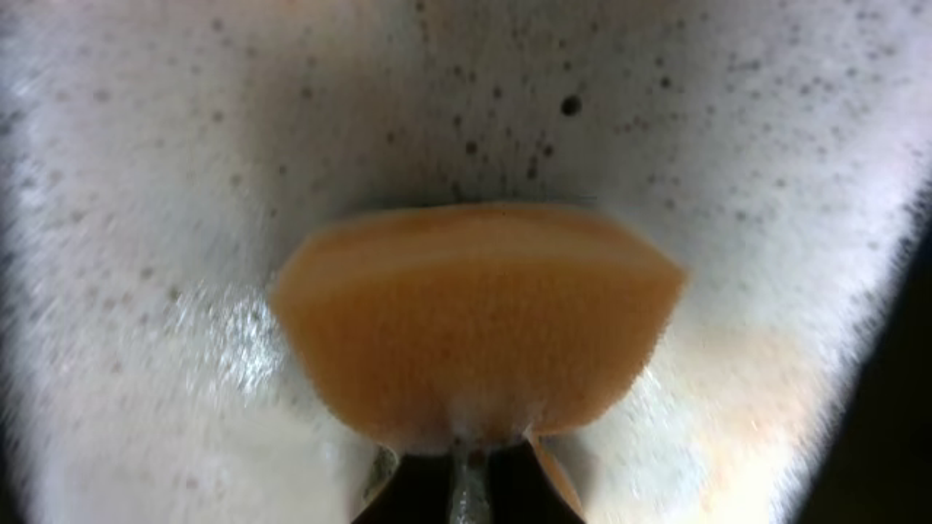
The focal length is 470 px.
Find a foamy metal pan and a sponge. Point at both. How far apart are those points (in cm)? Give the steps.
Foamy metal pan: at (219, 122), depth ≈ 8.3 cm
Sponge: at (471, 313), depth ≈ 6.3 cm
Difference across the image ≈ 5.4 cm
Depth difference = 8.3 - 6.3 = 2.0 cm
Total distance = √(difference across the image² + depth difference²) = √(5.4² + 2.0²) = 5.8 cm
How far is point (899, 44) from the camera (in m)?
0.086
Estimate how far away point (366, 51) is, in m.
0.081
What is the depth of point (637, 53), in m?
0.083
